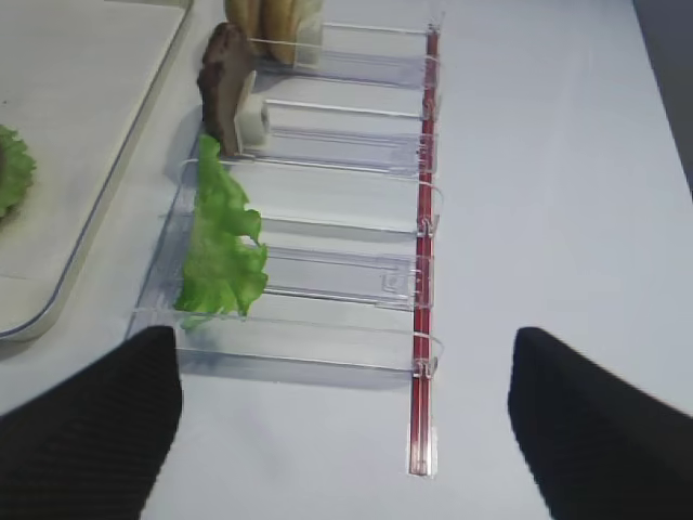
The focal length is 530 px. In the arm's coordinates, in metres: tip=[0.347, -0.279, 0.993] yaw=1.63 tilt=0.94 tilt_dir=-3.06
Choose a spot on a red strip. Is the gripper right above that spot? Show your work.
Red strip: at (422, 249)
Going straight down, the gripper lands at: (355, 499)
Offset right in the image ≈ 0.050 m
Offset up in the image ≈ 0.160 m
Image right, in the arm's axes = (cos(yaw), sin(yaw)) = (cos(1.63), sin(1.63)) = (-0.059, 0.998)
Image up, in the arm's axes = (-sin(yaw), cos(yaw)) = (-0.998, -0.059)
Move = offset right · image right + offset up · image up = 0.050 · (-0.059, 0.998) + 0.160 · (-0.998, -0.059) = (-0.163, 0.040) m
New position = tip + move = (0.347, -0.279) + (-0.163, 0.040) = (0.184, -0.239) m
Length of the move = √((-0.163)² + 0.040²) = 0.168 m
Lined up (within 0.02 m)? 0.168 ≥ 0.02, so no
